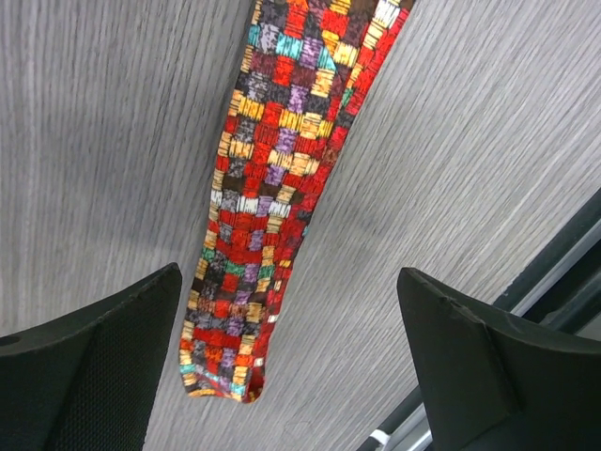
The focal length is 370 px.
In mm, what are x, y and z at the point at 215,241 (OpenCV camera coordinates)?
(-33, 6, 142)

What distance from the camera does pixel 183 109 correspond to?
0.426 ft

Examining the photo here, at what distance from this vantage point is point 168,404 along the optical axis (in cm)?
22.2

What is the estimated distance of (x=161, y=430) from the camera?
237mm

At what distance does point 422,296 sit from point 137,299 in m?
0.091

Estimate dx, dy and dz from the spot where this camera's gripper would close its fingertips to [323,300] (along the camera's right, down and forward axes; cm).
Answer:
(1.4, 1.8, 3.6)

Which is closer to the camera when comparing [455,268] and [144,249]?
[144,249]

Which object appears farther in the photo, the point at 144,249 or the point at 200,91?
the point at 144,249

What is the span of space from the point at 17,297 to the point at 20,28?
118mm

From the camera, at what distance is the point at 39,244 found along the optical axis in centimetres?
15.5

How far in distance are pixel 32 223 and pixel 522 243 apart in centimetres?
21.8

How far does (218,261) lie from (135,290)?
38 mm

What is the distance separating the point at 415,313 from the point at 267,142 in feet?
0.260

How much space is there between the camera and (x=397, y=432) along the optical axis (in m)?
0.281

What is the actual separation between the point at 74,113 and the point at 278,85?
0.240ft

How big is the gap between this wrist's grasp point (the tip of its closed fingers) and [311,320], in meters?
0.054

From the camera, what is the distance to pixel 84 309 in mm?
97

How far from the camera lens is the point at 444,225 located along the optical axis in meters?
0.166

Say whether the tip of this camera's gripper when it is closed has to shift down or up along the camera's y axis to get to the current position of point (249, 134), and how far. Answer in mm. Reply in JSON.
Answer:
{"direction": "up", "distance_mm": 49}

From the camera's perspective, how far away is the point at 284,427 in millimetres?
246

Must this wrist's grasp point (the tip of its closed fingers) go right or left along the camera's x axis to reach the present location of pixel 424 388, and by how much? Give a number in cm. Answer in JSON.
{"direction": "right", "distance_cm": 4.5}

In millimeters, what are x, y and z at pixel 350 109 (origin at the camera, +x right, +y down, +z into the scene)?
(17, -41, 127)

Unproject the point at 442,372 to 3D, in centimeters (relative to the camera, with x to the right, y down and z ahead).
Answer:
(4.2, 4.3, 10.9)

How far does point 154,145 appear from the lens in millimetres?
136

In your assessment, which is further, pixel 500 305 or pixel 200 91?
pixel 500 305

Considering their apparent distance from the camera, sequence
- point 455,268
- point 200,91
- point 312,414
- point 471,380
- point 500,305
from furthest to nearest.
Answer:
point 312,414, point 500,305, point 455,268, point 200,91, point 471,380

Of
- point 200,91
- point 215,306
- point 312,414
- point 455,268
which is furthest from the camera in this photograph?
point 312,414
